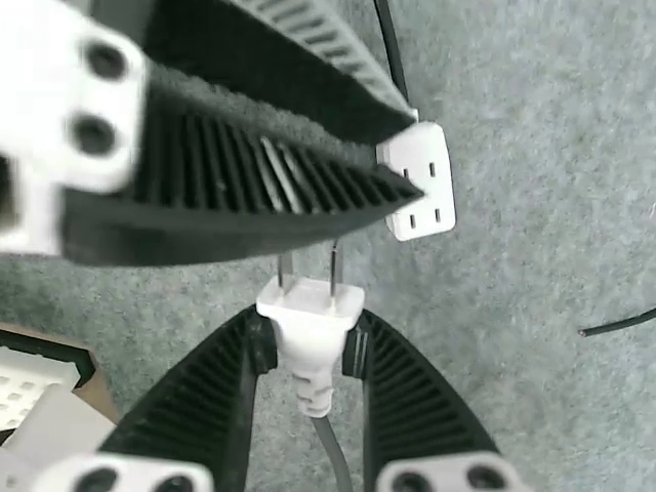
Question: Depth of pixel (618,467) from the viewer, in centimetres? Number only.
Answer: 31.4

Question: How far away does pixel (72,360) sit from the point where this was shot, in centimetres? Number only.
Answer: 22.9

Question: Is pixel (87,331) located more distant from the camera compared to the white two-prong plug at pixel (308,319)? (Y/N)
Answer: Y.

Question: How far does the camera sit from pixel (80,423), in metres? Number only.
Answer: 0.203

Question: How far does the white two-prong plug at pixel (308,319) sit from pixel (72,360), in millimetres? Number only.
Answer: 170

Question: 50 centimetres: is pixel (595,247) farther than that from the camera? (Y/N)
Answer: N.

